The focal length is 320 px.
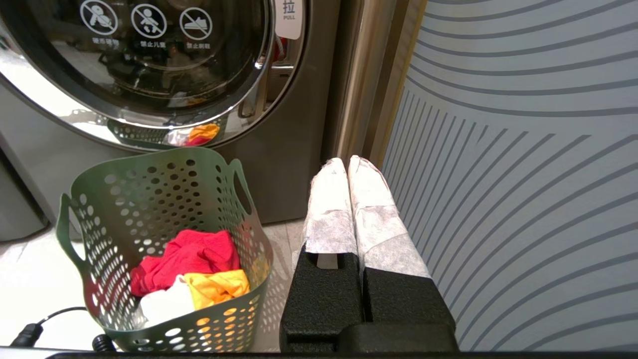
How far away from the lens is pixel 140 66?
0.581m

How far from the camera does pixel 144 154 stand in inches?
26.94

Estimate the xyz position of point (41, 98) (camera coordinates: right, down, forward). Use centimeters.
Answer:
(-49.7, -14.6, 56.8)

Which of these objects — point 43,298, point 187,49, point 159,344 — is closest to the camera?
point 159,344

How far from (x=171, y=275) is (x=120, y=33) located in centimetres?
46.6

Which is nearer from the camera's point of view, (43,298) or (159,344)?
(159,344)

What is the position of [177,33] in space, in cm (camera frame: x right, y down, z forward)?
(-24.9, -25.7, 56.0)

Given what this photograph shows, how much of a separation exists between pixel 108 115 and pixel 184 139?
0.142 metres

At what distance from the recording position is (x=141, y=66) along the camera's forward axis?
22.92 inches

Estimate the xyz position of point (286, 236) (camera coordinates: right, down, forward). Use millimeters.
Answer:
(-94, 162, 922)

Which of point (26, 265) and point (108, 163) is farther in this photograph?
point (26, 265)

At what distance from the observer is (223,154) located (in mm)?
736

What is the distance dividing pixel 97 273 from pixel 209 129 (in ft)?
1.090

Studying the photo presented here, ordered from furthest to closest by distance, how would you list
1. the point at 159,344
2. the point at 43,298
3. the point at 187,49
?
the point at 43,298 > the point at 187,49 > the point at 159,344

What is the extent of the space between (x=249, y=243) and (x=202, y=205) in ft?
0.769

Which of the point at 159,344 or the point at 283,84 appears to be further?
the point at 283,84

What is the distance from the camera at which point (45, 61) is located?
53.6 centimetres

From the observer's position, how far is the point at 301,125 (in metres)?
0.752

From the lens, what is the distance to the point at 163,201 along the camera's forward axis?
0.734m

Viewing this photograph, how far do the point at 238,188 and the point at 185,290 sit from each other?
23.0 centimetres

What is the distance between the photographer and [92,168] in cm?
61.0

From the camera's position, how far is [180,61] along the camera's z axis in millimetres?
592

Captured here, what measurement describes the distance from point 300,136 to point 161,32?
0.352 metres
